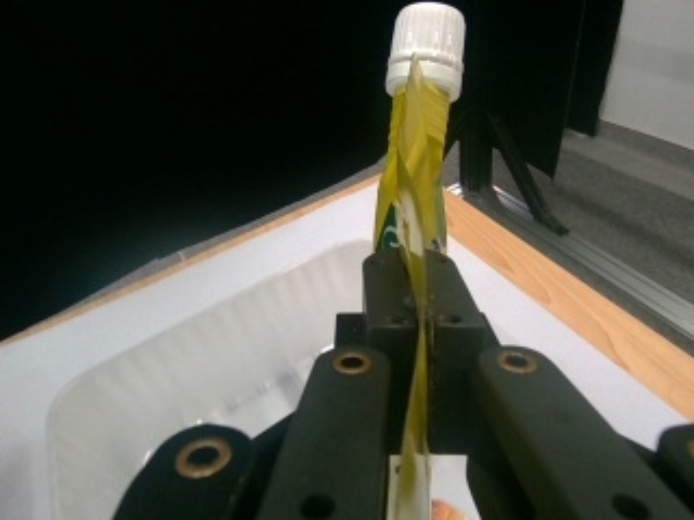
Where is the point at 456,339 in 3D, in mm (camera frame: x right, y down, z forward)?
(18, 13, 77)

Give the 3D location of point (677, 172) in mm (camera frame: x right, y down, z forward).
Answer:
(1090, -290, 1505)

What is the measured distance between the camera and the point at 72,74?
1.032m

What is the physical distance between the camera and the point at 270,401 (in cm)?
36.6

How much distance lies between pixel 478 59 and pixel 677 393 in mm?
1204

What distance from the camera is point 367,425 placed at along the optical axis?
58 mm

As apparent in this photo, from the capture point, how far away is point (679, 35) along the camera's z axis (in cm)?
133.7

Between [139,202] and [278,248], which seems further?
[139,202]

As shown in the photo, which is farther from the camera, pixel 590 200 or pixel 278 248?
pixel 590 200

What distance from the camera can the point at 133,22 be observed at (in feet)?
3.397

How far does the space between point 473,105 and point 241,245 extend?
1.123 metres

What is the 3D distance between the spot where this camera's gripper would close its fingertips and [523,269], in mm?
372

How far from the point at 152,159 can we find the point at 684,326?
4.454 ft

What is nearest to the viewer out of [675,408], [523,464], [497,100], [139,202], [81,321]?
[523,464]

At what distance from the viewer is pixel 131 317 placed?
0.471 meters

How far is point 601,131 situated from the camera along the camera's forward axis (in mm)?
1708

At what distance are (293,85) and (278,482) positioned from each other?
1.327m

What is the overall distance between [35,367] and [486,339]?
485mm

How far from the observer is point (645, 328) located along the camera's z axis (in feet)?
1.241

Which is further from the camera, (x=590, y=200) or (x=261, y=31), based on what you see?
(x=590, y=200)

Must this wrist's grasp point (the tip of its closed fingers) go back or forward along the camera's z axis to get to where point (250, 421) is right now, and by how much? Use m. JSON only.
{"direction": "forward", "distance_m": 0.244}

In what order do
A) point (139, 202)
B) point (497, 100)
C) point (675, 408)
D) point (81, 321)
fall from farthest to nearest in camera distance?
point (497, 100), point (139, 202), point (81, 321), point (675, 408)

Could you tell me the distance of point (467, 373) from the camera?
76mm

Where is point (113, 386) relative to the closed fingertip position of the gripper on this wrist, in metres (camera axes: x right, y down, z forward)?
(-0.165, 0.076, 0.200)

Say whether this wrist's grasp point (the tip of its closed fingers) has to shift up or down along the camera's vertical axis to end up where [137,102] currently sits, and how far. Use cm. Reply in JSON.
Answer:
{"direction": "up", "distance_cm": 37.6}

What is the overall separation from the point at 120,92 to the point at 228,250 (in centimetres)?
77.7

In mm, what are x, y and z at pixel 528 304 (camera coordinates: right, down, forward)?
(153, 38, 393)
